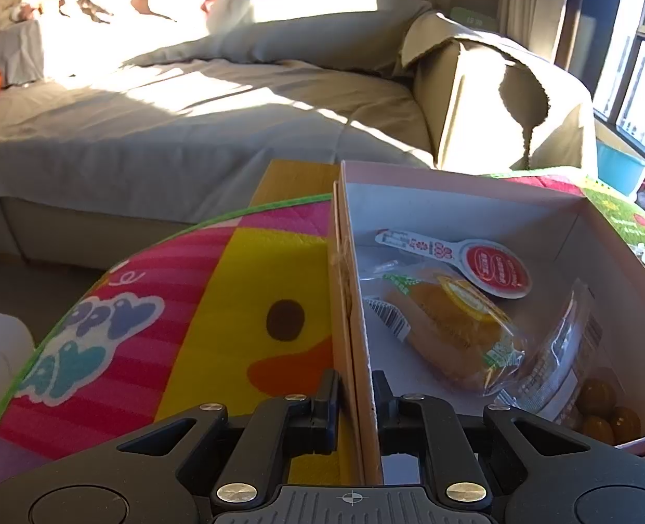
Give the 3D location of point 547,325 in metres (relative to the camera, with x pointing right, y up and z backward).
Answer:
(0.139, -0.038, -0.211)

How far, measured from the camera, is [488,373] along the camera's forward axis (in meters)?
0.161

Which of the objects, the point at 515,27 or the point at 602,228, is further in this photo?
the point at 515,27

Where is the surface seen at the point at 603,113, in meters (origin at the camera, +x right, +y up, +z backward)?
(2.520, 1.418, -2.684)

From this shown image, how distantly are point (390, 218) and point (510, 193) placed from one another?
85 millimetres

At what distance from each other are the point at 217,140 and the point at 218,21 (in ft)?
2.183

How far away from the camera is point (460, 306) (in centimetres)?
18.0

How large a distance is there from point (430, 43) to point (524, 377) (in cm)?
78.0

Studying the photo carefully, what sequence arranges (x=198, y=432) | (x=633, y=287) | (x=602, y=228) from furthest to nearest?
1. (x=602, y=228)
2. (x=633, y=287)
3. (x=198, y=432)

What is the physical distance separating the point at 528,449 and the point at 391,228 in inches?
7.86

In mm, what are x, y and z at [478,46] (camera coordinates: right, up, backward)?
(253, 368, -542)

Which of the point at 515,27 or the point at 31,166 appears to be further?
the point at 515,27

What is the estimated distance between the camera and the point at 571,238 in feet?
0.798

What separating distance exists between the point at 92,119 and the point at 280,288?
2.469ft

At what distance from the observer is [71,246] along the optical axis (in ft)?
2.726

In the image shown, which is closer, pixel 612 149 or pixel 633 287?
pixel 633 287

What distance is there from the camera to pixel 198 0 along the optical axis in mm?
975

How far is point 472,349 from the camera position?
168 mm

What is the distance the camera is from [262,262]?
0.844 feet

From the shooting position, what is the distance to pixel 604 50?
866mm

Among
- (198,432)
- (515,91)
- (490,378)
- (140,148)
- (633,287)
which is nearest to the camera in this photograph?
(198,432)

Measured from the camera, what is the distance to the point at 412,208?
9.72 inches

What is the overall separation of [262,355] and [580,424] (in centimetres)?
17.3
